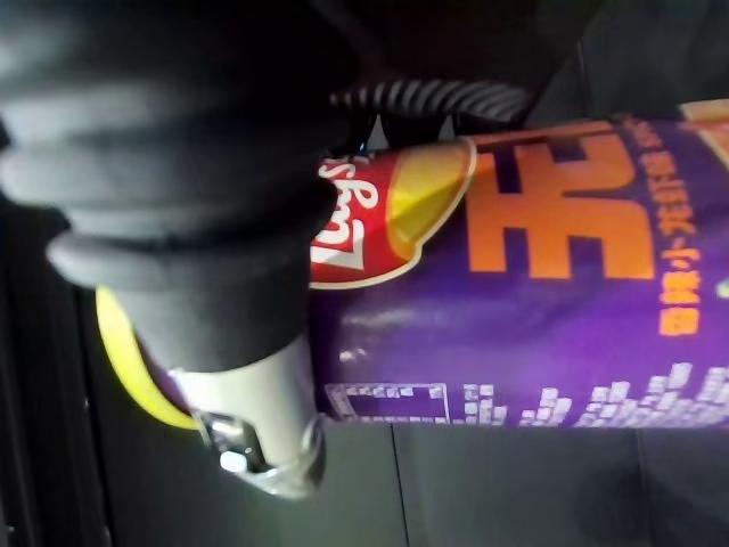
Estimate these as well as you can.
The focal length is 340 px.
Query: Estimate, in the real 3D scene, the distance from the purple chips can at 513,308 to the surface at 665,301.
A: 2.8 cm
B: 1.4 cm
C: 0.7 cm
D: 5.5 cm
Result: A
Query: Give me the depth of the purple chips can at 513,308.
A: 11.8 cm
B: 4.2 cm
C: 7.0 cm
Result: C
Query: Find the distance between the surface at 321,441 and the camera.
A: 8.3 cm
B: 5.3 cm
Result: A
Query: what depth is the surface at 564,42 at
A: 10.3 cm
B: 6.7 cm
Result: B
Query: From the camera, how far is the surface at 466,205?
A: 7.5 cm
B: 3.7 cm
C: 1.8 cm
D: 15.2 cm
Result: A
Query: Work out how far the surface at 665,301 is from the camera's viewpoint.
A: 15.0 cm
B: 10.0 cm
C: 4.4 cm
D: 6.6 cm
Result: D
